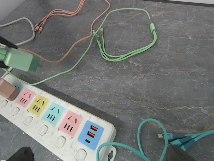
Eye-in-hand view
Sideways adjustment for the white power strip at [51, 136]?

Something like 3.1 inches to the left.

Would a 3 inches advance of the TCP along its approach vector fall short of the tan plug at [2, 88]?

yes

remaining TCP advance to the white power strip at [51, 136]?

Approximately 4.3 inches.

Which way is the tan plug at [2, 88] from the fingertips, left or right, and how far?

Close to 7.4 inches to the left.

